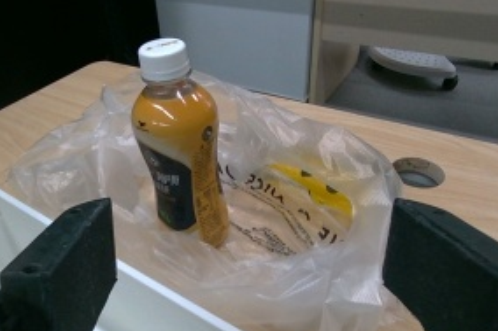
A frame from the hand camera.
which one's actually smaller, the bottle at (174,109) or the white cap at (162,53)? white cap
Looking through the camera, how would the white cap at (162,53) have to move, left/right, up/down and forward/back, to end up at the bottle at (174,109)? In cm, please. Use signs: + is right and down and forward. +0.6, +3.0, +1.4
